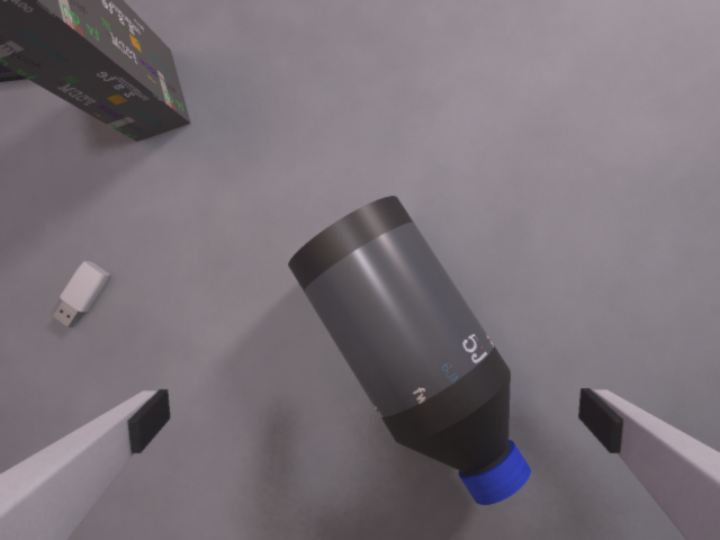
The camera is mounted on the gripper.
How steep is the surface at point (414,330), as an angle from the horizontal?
Roughly 8°
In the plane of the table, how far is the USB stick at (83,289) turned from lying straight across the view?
Roughly 57°
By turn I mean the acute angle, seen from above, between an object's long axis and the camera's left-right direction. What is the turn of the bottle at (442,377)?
Roughly 58°
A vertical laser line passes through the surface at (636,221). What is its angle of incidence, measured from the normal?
Roughly 0°
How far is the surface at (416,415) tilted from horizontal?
Roughly 26°
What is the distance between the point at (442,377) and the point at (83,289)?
Roughly 21.0 cm
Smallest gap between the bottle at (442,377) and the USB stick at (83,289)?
Roughly 11.8 cm
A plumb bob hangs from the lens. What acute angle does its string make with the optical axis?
Roughly 7°
